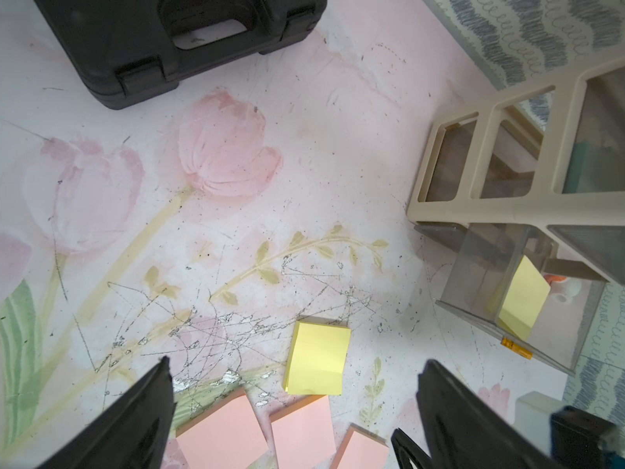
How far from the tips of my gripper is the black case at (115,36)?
24.1 cm.

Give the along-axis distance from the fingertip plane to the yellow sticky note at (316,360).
15.7 cm.

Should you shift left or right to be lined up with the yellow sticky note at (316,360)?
Right.

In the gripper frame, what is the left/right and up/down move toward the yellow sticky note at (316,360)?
Right by 2.4 cm, then down by 19.3 cm.

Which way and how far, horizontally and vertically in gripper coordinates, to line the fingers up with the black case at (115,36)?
Left by 13.0 cm, then up by 11.8 cm.

